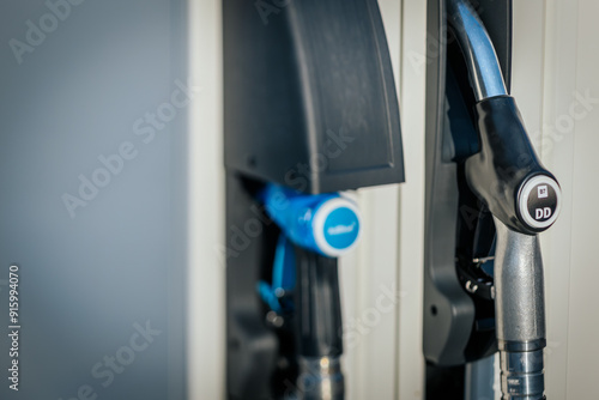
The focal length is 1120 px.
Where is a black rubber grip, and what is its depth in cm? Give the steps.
Location: (510, 170)
Opposite edges: (484, 100), (534, 234)
Size in the image = √((534 - 484)² + (234 - 100)²) = 143 px
Physical size ≈ 16.0 cm
Depth = focal length × physical size / size in the image = 1120 × 16.0 / 143 = 125.3 cm
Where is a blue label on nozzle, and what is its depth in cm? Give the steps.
Location: (342, 228)
Opposite edges: (337, 248), (345, 207)
Size in the image = √((345 - 337)² + (248 - 207)²) = 42 px
Physical size ≈ 4.7 cm
Depth = focal length × physical size / size in the image = 1120 × 4.7 / 42 = 125.3 cm
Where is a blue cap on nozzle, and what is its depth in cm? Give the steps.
Location: (314, 219)
Opposite edges: (261, 198), (358, 236)
Size in the image = √((358 - 261)² + (236 - 198)²) = 104 px
Physical size ≈ 11.9 cm
Depth = focal length × physical size / size in the image = 1120 × 11.9 / 104 = 128.2 cm
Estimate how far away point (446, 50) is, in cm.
138.6
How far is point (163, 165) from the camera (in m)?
1.411
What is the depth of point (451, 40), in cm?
137.9
